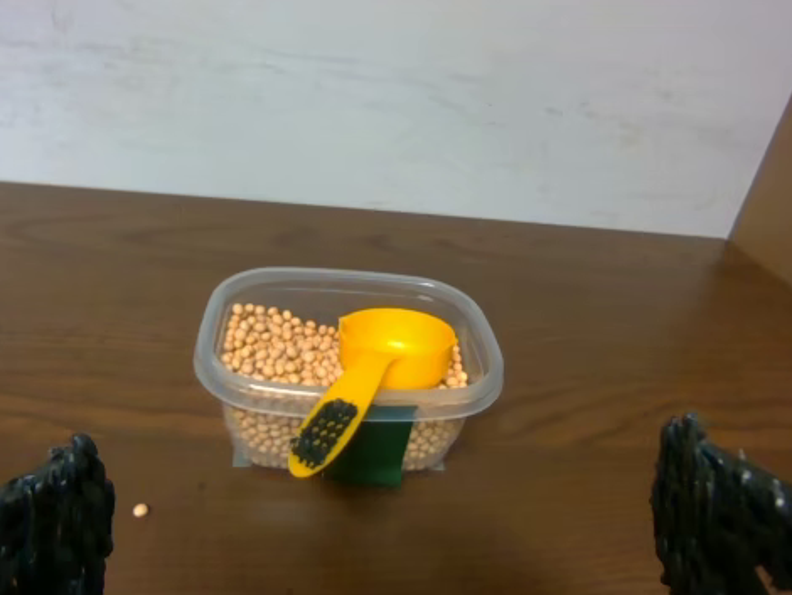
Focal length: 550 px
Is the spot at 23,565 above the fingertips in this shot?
No.
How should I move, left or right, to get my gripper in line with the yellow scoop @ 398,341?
Right.
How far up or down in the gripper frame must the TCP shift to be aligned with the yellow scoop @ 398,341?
3.1 in down.
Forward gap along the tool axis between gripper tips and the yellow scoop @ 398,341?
7.8 in.
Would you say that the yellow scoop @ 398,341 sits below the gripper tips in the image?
No.
